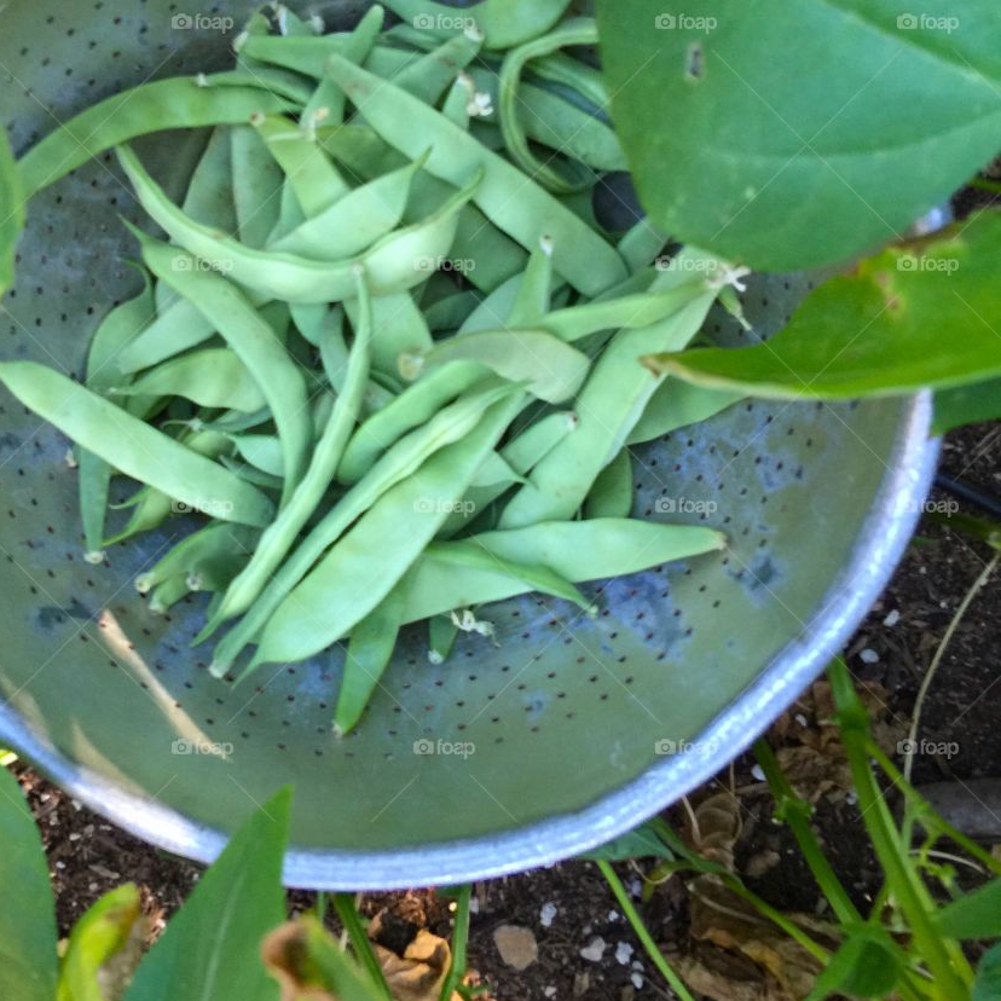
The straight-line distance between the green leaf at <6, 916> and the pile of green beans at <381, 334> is 258 millimetres.
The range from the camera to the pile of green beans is 685 millimetres.
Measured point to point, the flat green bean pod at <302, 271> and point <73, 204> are 93 millimetres apart.
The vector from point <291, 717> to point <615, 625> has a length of 120 millimetres.
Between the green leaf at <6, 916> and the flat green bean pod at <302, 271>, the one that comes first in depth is the green leaf.
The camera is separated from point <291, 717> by 682 millimetres.
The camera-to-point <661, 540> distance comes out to 657 millimetres.
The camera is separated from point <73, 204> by 693 millimetres.
